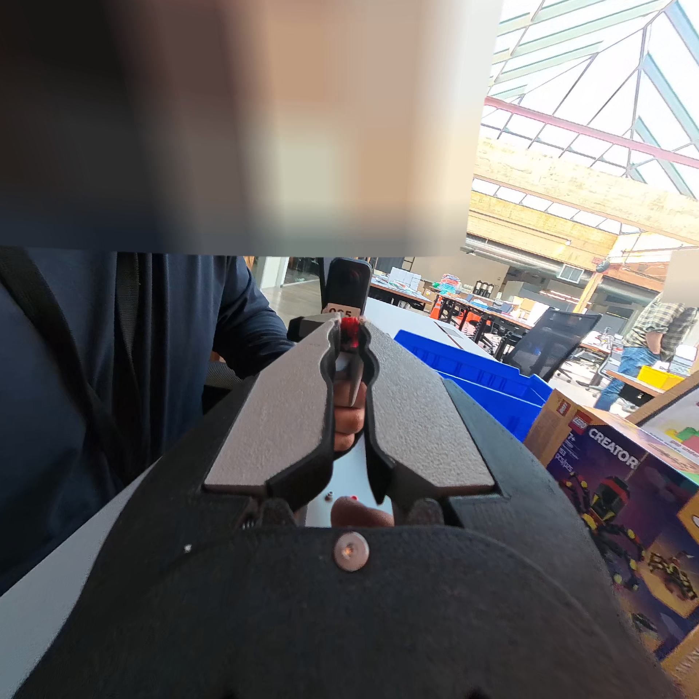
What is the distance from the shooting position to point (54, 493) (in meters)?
0.177

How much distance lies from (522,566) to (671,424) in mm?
416

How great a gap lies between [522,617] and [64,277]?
0.265m

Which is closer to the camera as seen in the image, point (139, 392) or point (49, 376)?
point (49, 376)

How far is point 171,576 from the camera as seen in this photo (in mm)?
47

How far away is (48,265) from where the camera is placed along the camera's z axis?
17.7 cm

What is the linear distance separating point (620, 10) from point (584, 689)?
6.594 m

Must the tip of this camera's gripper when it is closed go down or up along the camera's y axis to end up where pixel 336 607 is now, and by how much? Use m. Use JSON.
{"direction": "down", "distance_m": 0.052}

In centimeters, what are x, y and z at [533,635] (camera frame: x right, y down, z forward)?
(2.6, 4.0, 4.1)

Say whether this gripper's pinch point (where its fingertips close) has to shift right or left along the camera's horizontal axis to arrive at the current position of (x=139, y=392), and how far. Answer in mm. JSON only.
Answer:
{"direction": "left", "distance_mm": 168}

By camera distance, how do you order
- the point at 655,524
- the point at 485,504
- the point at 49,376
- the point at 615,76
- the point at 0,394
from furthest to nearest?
the point at 615,76, the point at 655,524, the point at 49,376, the point at 0,394, the point at 485,504

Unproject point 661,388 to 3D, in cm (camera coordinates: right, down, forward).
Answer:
(203.2, 25.3, 191.1)

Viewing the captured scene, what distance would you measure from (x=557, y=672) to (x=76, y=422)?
0.254m

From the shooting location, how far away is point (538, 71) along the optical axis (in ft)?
14.984

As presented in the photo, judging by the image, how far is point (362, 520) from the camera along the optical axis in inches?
7.36

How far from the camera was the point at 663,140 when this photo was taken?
15.294 ft

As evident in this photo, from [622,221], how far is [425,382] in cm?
639.9

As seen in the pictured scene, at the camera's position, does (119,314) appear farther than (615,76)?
No

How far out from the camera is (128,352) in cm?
22.7

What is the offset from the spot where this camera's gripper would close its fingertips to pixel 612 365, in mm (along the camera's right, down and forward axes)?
(3961, 253, 4270)

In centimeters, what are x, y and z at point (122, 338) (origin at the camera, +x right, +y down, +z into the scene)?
(-17.4, -0.8, 22.5)

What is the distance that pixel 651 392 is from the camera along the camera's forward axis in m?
1.705

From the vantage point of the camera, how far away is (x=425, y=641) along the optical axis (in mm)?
41

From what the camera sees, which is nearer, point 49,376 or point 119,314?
point 49,376

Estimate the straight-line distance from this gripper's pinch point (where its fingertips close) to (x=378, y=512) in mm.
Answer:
139

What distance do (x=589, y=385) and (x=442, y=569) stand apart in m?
5.967

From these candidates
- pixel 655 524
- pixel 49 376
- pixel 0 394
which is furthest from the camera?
pixel 655 524
